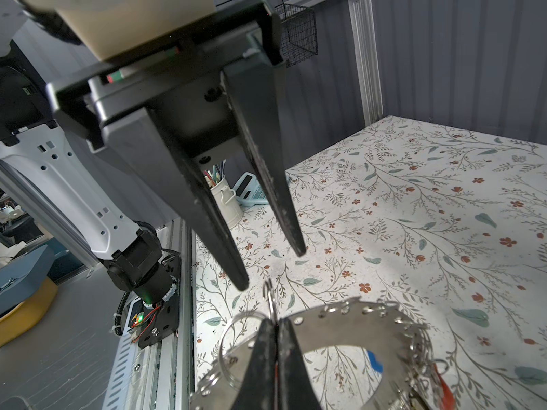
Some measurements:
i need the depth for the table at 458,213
Estimated at 37.4cm.
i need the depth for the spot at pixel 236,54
Estimated at 9.5cm.
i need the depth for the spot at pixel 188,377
Estimated at 34.2cm.
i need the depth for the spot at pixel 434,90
Estimated at 59.0cm.
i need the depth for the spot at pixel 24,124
Estimated at 28.8cm.
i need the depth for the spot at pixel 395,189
Estimated at 47.4cm.
